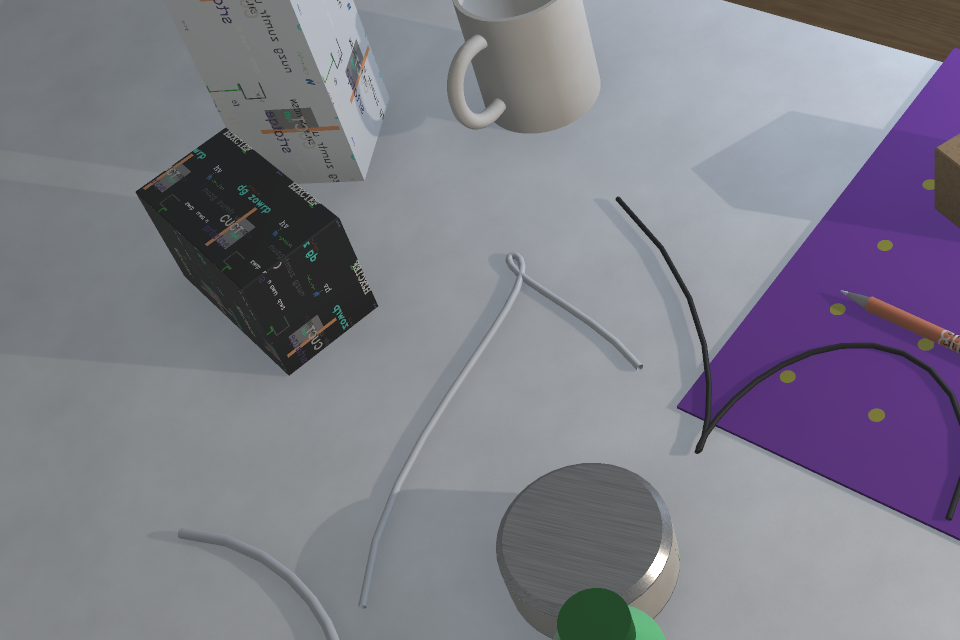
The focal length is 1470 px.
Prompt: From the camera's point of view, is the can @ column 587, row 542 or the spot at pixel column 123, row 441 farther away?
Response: the spot at pixel column 123, row 441

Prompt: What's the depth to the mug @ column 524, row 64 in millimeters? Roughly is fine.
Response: about 889 mm

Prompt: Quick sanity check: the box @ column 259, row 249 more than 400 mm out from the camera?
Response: yes

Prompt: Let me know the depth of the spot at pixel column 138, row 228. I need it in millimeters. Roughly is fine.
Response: about 963 mm

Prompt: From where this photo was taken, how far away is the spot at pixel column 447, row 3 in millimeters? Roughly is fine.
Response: about 1040 mm

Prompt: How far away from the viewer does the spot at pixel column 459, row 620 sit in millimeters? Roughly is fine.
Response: about 721 mm

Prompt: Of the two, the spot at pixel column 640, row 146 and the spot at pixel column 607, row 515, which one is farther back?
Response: the spot at pixel column 640, row 146

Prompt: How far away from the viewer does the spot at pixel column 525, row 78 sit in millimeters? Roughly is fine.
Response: about 897 mm

